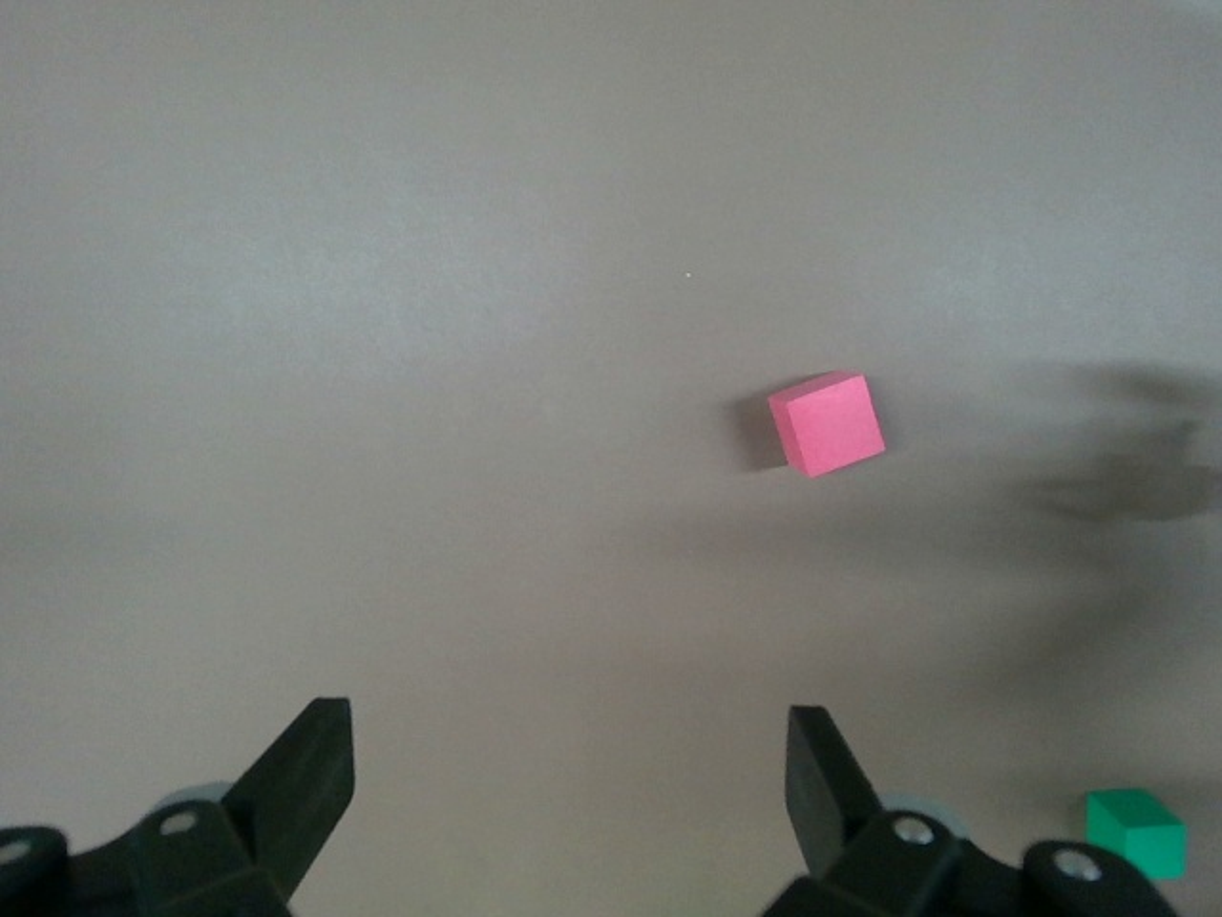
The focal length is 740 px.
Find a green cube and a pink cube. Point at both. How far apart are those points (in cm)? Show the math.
Green cube: pixel (1131, 822), depth ≈ 61.5 cm
Pink cube: pixel (825, 419), depth ≈ 53.5 cm
Difference across the image ≈ 43.5 cm
Depth difference = 61.5 − 53.5 = 8.0 cm
Straight-line distance = √(difference across the image² + depth difference²) = √(43.5² + 8.0²) = 44.2 cm
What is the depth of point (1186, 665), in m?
0.64
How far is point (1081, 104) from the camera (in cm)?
55.7
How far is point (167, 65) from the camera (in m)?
0.54
